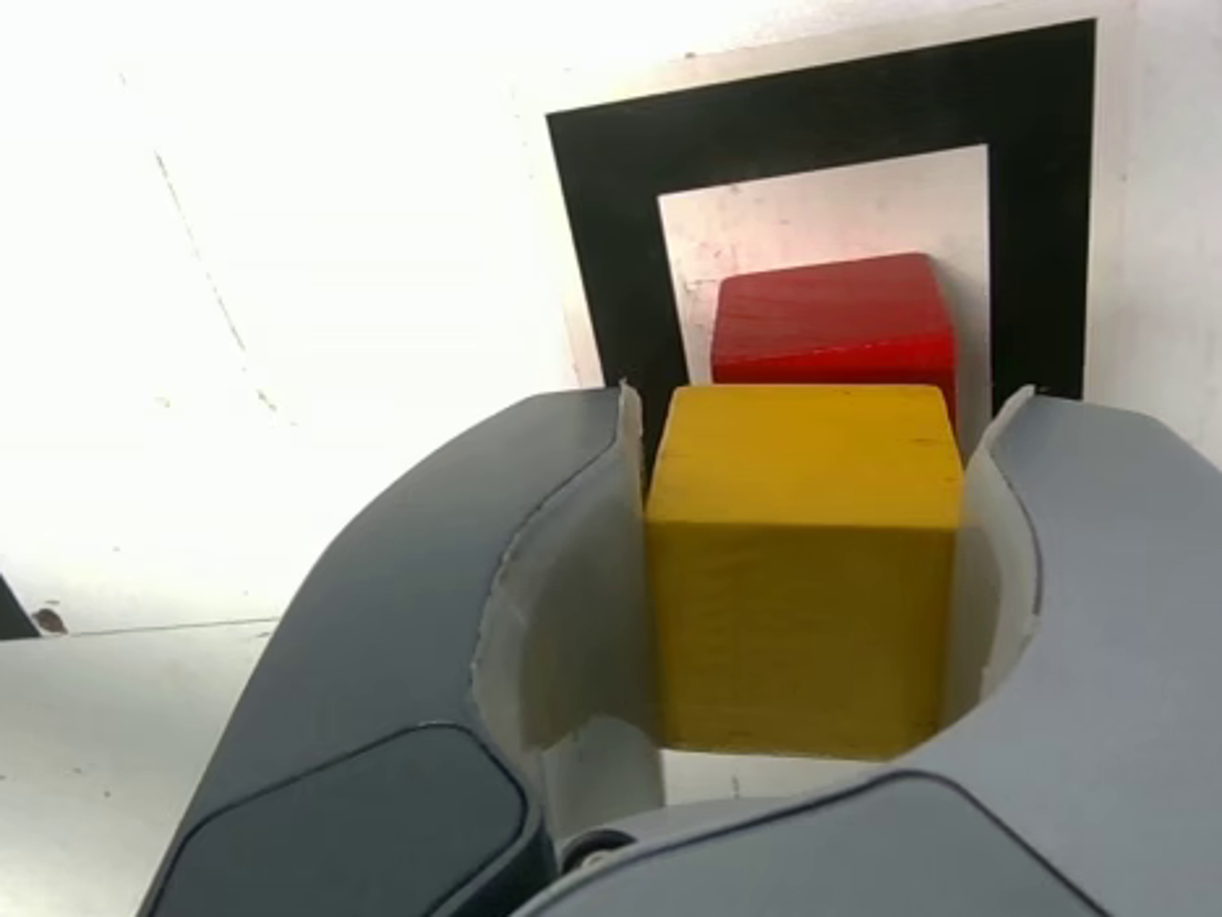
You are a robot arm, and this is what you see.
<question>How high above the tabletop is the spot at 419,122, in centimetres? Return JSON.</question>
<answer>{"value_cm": 0.0}</answer>
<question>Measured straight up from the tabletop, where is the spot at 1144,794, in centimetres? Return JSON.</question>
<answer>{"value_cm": 15.0}</answer>
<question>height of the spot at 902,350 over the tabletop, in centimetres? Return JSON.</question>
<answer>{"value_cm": 4.4}</answer>
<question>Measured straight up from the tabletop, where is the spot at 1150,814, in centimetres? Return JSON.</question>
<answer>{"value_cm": 15.1}</answer>
